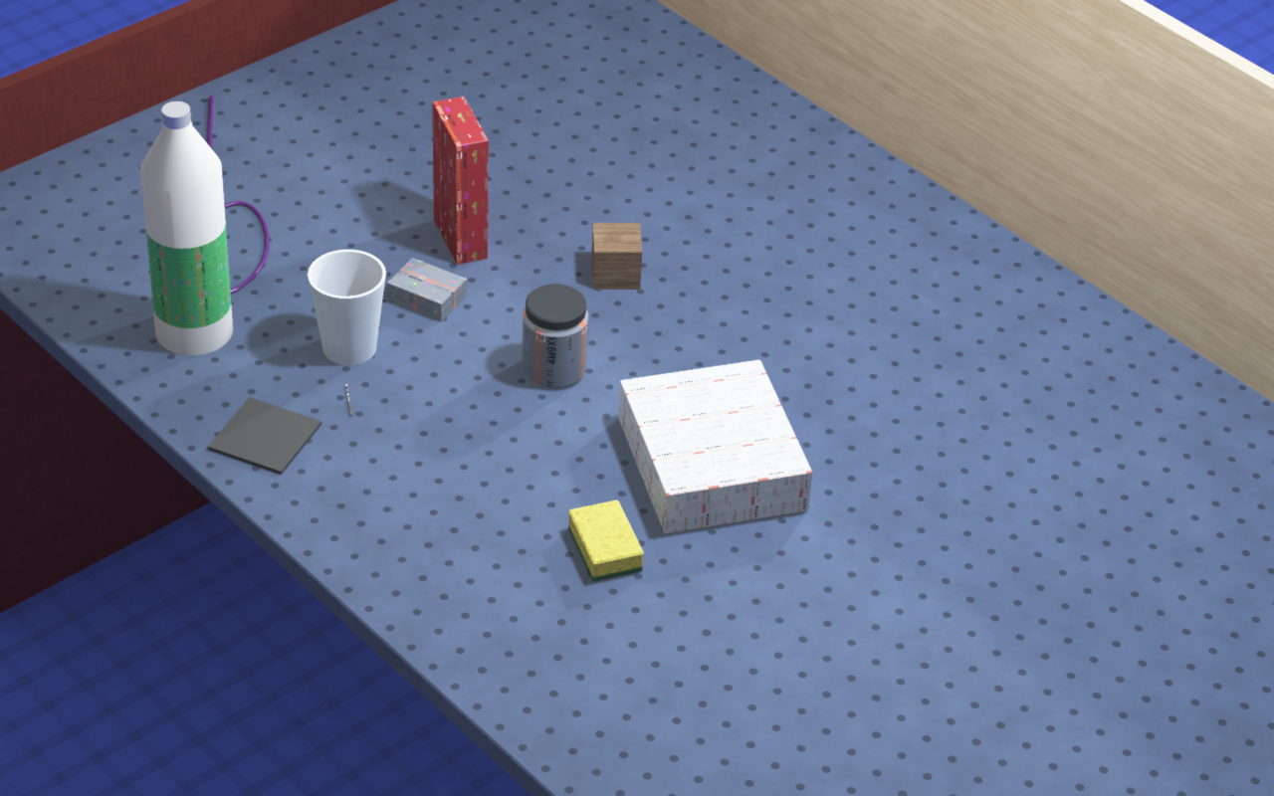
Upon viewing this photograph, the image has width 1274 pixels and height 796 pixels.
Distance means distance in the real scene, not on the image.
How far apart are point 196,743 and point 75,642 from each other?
10.12 inches

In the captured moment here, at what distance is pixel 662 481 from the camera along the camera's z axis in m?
2.974

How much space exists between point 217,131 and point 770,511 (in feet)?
3.112

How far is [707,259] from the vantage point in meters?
3.356

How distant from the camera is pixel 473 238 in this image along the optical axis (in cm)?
331.0

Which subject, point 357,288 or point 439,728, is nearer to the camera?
point 357,288

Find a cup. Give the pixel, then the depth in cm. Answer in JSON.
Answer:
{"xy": [347, 303], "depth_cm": 310.8}

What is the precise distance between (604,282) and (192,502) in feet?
3.186

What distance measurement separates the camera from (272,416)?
3105mm

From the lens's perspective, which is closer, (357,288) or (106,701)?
(357,288)

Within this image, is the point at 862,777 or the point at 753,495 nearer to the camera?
the point at 862,777

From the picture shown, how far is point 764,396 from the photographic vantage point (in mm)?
3084

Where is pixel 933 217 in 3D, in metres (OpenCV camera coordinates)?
(0.364, -0.222, 3.436)

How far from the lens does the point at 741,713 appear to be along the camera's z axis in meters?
2.806

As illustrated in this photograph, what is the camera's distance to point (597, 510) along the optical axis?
9.771 ft

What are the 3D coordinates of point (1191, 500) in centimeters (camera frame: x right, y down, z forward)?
(60.9, 11.3, 307.0)

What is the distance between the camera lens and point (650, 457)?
3007 millimetres

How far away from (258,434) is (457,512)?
25.0 centimetres

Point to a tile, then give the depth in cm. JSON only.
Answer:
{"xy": [265, 435], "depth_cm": 308.1}
